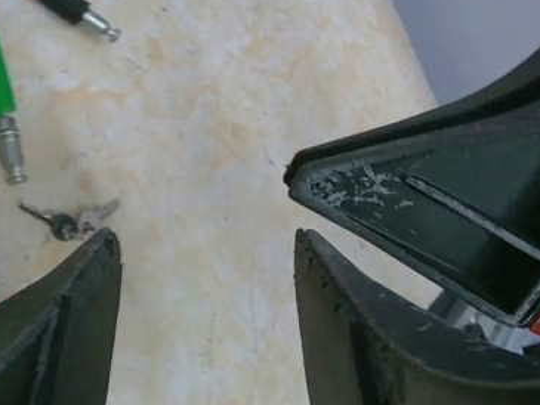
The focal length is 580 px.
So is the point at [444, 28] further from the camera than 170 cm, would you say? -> Nope.
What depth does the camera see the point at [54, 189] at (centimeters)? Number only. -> 28.7
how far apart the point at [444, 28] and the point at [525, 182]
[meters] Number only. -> 0.595
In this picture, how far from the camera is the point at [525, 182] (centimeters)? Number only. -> 18.4
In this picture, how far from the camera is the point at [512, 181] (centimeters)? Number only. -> 18.3
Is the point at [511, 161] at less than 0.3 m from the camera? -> Yep.
